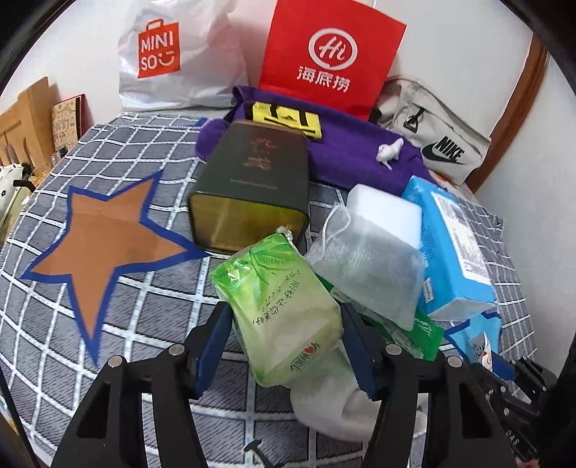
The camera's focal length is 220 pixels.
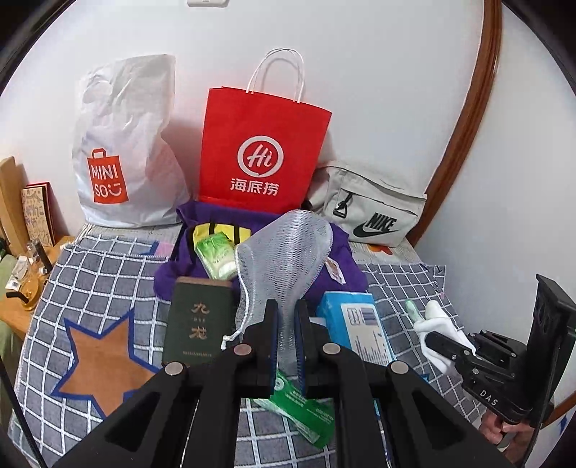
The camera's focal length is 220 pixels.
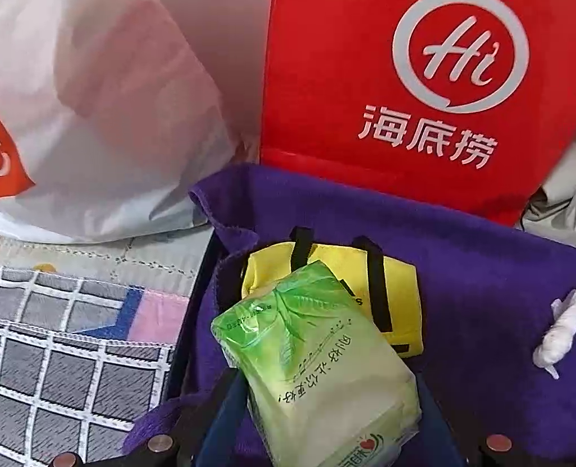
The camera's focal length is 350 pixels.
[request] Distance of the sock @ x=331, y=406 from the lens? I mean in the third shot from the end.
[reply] 9.7 centimeters.
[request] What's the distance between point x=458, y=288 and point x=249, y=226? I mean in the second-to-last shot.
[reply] 66.0 centimeters.
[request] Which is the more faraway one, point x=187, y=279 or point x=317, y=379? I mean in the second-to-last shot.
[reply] Point x=187, y=279.
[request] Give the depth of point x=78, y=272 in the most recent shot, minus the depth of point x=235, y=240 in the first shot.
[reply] 5.6 centimeters.
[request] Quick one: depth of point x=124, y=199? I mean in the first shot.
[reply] 17.5 centimeters.
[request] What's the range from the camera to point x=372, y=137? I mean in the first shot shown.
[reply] 36.9 centimeters.
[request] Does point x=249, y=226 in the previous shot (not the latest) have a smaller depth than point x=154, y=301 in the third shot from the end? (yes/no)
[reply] No.
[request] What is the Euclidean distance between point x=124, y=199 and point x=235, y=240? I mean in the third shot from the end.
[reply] 13.2 centimeters.
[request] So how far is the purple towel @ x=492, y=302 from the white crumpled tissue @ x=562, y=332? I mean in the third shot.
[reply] 6.3 centimeters.
